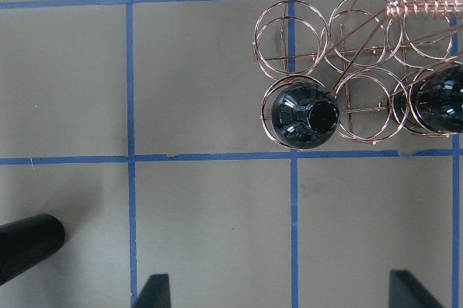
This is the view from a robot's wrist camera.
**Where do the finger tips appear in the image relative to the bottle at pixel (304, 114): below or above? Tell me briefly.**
In the image, the finger tips are below the bottle at pixel (304, 114).

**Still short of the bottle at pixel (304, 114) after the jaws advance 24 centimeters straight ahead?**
No

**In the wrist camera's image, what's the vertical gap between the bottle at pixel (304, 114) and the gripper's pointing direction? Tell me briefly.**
Roughly 7.3 centimeters up.

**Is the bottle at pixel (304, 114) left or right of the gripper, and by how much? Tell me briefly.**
Looks like 3.2 centimeters to the right.

